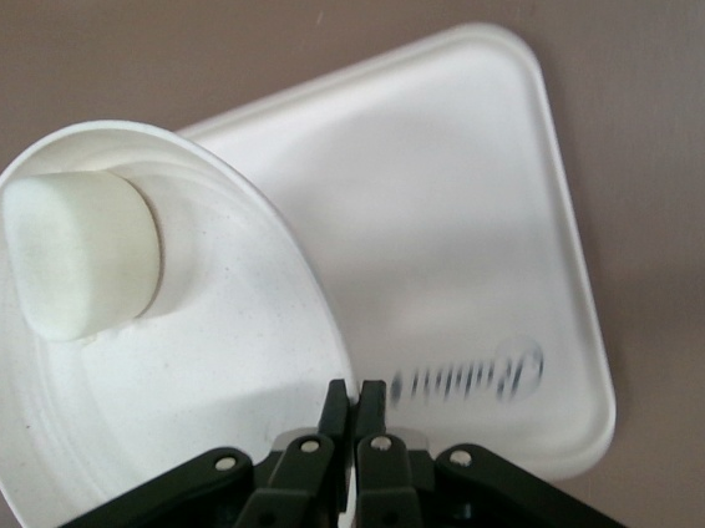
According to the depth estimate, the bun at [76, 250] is 0.161 metres from the camera.
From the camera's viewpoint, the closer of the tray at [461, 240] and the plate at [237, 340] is the plate.
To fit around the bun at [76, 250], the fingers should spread 0.052 metres.
